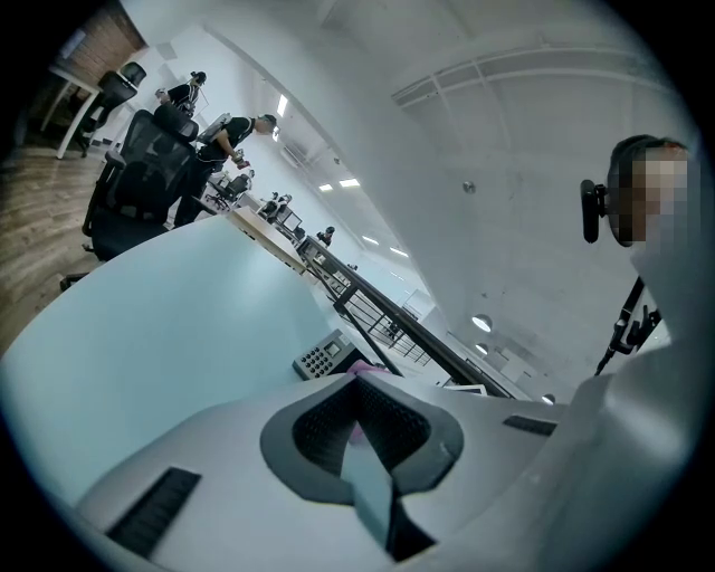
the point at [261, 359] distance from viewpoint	278 millimeters
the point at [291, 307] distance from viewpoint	568 millimeters
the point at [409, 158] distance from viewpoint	2347 millimeters
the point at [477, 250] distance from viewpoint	3116 millimeters
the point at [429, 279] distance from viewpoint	4378 millimeters
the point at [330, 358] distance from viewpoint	330 millimeters
